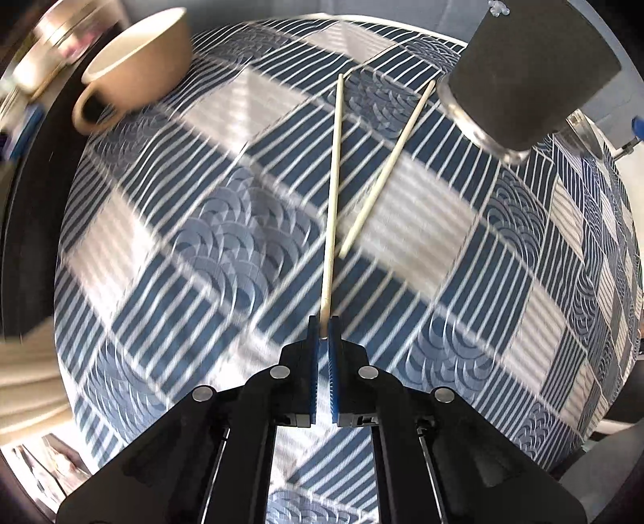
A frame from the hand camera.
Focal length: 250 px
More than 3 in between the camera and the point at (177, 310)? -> yes
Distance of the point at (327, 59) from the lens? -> 0.165 m
